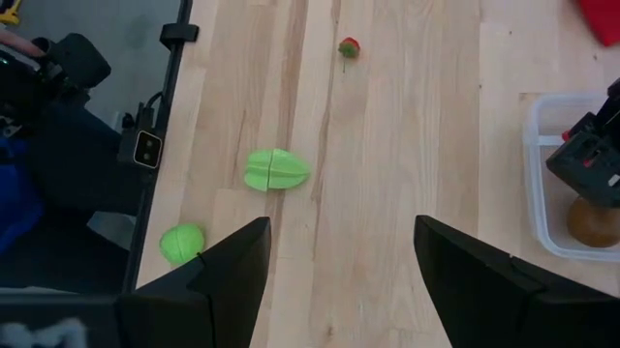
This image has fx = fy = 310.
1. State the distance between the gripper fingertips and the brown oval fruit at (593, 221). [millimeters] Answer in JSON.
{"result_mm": 338}
